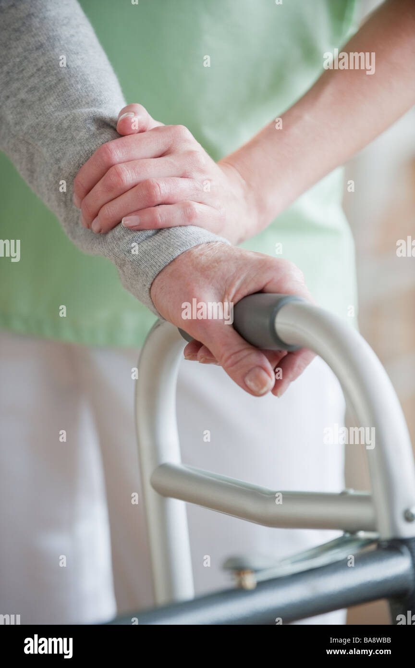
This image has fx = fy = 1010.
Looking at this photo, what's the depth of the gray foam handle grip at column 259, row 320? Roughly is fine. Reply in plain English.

The depth of the gray foam handle grip at column 259, row 320 is 75 centimeters.

